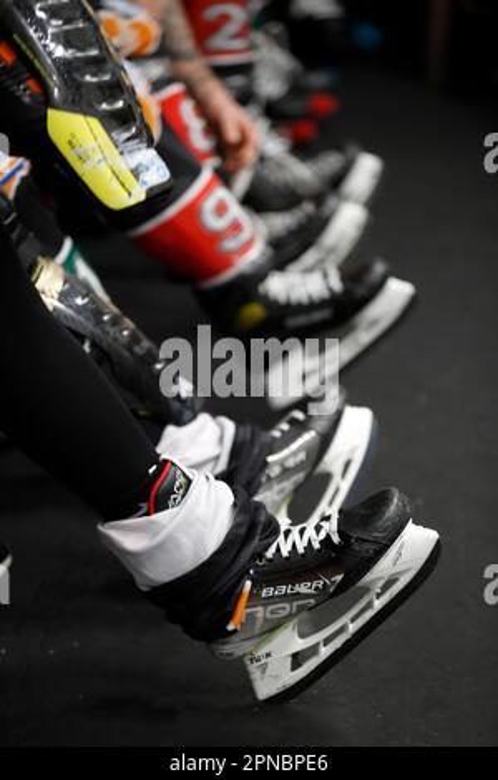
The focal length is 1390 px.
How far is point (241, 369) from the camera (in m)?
2.31
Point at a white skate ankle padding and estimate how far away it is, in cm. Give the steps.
Location: (173, 533)
Opposite edges: (123, 565), (233, 497)
Size in the image = √((233 - 123)² + (565 - 497)²) = 129 px
Actual size ≈ 14.8 cm
Distance = focal length · actual size / size in the image = 1390 · 14.8 / 129 = 159.5 cm
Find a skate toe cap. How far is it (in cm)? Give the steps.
Location: (379, 516)
Opposite edges: (344, 530), (410, 507)
Size in the image = √((410 - 344)² + (530 - 507)²) = 70 px
Actual size ≈ 8.5 cm
Distance = focal length · actual size / size in the image = 1390 · 8.5 / 70 = 168.8 cm
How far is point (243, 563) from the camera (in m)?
1.63
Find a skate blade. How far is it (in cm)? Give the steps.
Location: (341, 619)
Opposite edges: (254, 691), (437, 540)
Size in the image = √((437 - 254)² + (691 - 540)²) = 237 px
Actual size ≈ 29.1 cm
Distance = focal length · actual size / size in the image = 1390 · 29.1 / 237 = 170.7 cm
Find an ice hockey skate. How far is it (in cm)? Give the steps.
Location: (326, 591)
Opposite edges: (246, 664), (410, 513)
Size in the image = √((410 - 246)² + (664 - 513)²) = 223 px
Actual size ≈ 27.1 cm
Distance = focal length · actual size / size in the image = 1390 · 27.1 / 223 = 168.9 cm
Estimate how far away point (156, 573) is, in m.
1.59
